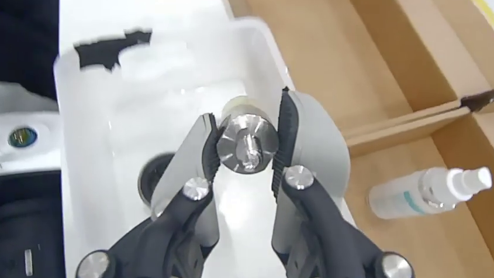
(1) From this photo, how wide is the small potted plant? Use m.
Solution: Not in the image
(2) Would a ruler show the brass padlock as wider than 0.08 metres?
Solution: No brass padlock visible
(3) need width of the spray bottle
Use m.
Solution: 0.040
